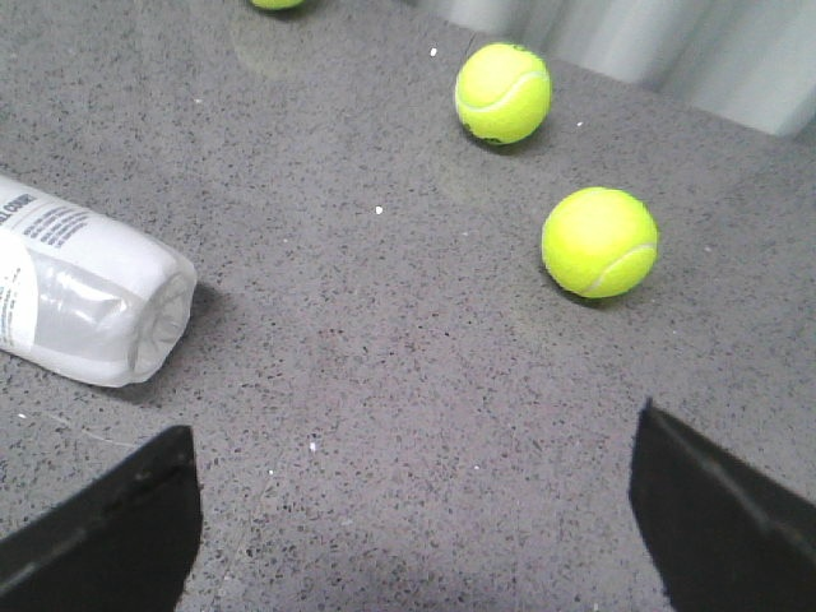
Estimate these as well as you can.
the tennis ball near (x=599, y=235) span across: 6.5 centimeters
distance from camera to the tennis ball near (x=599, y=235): 35.9 centimeters
